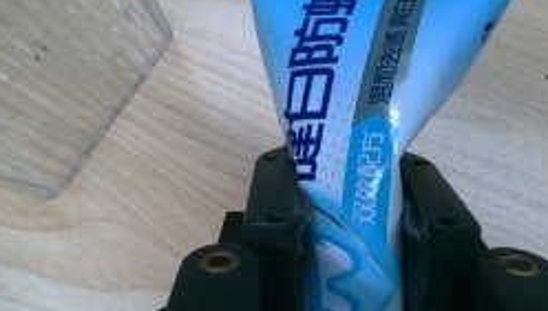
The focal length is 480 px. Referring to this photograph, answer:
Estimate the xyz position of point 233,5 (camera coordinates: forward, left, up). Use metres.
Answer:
(0.188, 0.015, 0.058)

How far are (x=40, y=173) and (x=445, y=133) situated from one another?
0.136m

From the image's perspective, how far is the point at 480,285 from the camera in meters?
0.069

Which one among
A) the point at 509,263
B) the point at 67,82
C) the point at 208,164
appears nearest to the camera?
the point at 509,263

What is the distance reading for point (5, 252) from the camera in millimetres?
173

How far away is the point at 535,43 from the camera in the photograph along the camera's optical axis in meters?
0.169

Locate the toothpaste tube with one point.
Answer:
(354, 129)

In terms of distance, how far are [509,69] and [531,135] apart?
0.025 m

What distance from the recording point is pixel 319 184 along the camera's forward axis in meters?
0.085

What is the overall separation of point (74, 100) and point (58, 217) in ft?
0.151

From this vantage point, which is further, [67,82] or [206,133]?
[206,133]

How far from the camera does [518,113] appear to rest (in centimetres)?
16.3

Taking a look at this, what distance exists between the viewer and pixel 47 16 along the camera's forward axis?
0.415ft

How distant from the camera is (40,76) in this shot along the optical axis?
13.6 cm

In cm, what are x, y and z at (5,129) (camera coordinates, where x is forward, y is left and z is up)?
(13.6, 7.3, 0.7)

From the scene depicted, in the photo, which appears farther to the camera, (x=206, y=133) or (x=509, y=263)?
(x=206, y=133)

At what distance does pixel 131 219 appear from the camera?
0.559ft

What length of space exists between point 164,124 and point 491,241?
121mm
